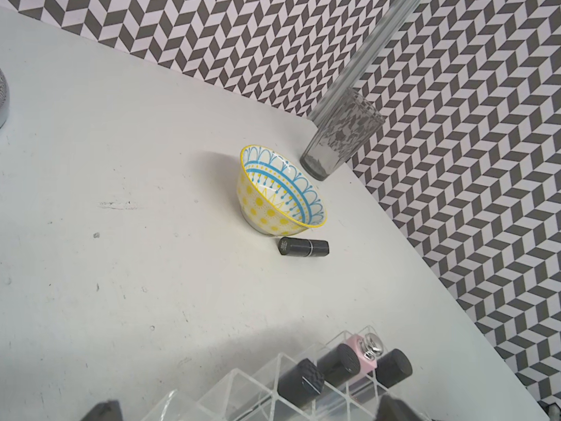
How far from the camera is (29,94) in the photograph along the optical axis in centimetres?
30.8

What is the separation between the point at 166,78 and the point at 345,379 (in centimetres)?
47.3

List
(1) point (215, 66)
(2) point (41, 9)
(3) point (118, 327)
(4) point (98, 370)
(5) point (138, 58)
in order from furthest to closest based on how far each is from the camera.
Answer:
(1) point (215, 66), (5) point (138, 58), (2) point (41, 9), (3) point (118, 327), (4) point (98, 370)

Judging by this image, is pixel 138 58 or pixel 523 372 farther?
pixel 523 372

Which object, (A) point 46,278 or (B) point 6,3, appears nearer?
(A) point 46,278

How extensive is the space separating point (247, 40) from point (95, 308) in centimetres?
53.3

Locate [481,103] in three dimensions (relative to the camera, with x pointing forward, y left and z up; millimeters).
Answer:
(716, -374, 191)

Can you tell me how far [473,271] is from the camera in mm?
726

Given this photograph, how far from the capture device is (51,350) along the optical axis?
0.612ft

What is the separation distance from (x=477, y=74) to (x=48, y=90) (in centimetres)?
73.2

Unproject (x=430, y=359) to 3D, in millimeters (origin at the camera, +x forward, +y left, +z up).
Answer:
(478, -189, -180)

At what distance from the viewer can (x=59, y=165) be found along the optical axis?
276 millimetres

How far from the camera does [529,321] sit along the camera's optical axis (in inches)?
26.64

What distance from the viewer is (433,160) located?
0.763m

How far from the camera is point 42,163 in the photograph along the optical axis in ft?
0.874

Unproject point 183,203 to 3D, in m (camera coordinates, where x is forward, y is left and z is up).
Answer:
(0.353, 0.102, 0.006)

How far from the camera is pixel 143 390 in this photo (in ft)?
0.681

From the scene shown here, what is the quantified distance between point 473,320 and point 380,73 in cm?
51.9

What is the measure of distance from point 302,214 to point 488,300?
0.479 meters

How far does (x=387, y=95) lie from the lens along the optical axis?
0.813 metres

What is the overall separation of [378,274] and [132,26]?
49.6 cm

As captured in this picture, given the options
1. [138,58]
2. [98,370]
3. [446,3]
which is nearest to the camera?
[98,370]
